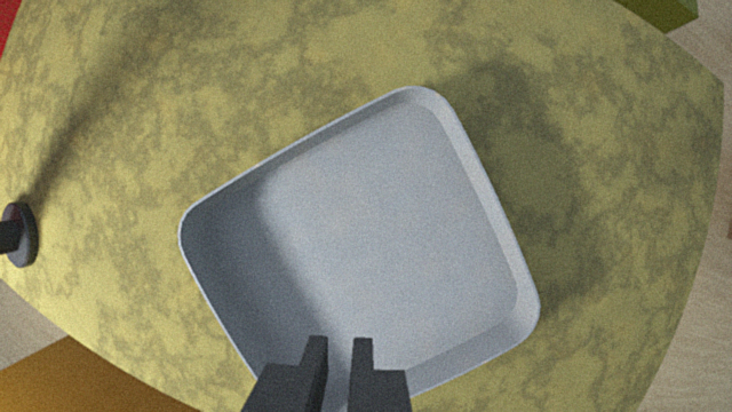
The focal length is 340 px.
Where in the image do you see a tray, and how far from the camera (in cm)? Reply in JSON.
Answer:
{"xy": [366, 250], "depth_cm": 28.4}

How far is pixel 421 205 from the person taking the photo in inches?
11.04

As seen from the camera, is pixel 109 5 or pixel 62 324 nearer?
pixel 109 5

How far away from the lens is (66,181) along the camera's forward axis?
11.63 inches

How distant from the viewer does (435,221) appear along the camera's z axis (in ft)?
0.92

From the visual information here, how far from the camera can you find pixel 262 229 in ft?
0.94

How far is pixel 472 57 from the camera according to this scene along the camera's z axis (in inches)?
10.74

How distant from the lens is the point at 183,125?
0.938 ft

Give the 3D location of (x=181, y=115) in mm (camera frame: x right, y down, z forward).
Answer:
(-174, -86, 285)

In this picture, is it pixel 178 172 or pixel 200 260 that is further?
pixel 178 172

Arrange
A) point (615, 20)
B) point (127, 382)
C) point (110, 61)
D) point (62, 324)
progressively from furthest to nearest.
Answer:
point (127, 382) → point (62, 324) → point (110, 61) → point (615, 20)

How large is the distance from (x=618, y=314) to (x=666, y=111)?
0.23m

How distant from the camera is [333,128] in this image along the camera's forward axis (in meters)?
0.25

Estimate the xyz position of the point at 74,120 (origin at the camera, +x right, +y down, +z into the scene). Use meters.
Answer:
(-0.337, -0.099, 0.290)

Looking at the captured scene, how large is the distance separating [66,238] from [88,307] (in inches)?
3.38

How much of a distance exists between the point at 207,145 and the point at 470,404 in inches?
13.96

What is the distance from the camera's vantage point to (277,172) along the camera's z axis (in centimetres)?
28.3

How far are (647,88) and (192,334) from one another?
1.770 feet
